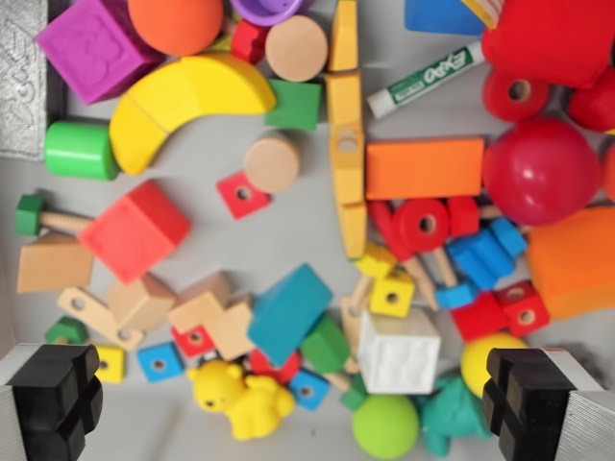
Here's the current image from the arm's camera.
Distance from camera to the red ball at column 541, row 169: does it exceed 57cm? -> No.
ok so the spot at pixel column 342, row 164 and the spot at pixel column 485, row 311, which one is further away from the camera in this shot -> spot at pixel column 485, row 311
Report the depth value at the spot at pixel column 528, row 163. (Unit: centimetres) Digits only. -> 34.6
From the red ball at column 541, row 169, how far is the spot at pixel column 449, row 71 (centimetres)? Digits only. -> 9.4
Tell me how far into the scene the spot at pixel column 240, row 217 sits, measured from the camera. (Unit: centimetres) Digits only. -> 41.7
From the camera, how far is the spot at pixel column 567, row 277 (centimetres)? Digits only. -> 41.2
Tell me which of the spot at pixel column 449, row 71 and the spot at pixel column 324, row 312 sits nearer to the lens. -> spot at pixel column 449, row 71
